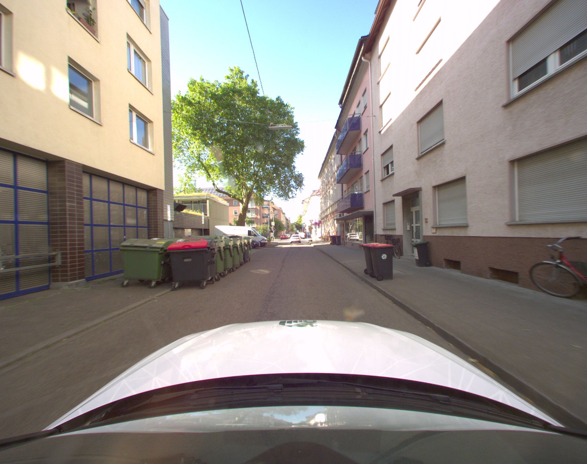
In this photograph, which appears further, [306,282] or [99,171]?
[99,171]

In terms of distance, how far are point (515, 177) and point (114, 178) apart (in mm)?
12431

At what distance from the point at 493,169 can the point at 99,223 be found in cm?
1225

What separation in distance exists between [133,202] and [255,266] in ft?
21.7

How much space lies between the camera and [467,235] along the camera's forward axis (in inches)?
263

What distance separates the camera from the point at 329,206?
34.3m

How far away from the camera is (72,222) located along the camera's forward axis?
6.81 meters

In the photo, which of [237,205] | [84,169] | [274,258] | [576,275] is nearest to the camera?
[576,275]

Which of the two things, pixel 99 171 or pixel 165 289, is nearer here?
pixel 165 289

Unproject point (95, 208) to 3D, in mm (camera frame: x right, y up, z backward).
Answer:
(-6953, 832, -8182)

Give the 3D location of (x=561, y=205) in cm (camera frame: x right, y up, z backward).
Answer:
(519, 51, -444)

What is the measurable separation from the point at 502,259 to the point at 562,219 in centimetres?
152

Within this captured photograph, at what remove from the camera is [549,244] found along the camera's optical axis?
452cm

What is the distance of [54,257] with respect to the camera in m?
6.74

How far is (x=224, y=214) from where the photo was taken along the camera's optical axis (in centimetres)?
4050

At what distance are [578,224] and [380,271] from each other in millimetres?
3968

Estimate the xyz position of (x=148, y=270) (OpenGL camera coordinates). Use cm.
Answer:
(-434, -115, -698)

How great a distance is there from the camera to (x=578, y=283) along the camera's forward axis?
3987mm

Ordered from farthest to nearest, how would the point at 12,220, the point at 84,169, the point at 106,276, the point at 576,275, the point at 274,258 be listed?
the point at 274,258, the point at 106,276, the point at 84,169, the point at 12,220, the point at 576,275

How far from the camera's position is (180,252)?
6.57 m

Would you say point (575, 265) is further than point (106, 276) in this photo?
No

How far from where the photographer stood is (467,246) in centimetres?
668

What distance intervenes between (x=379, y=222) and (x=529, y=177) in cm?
867
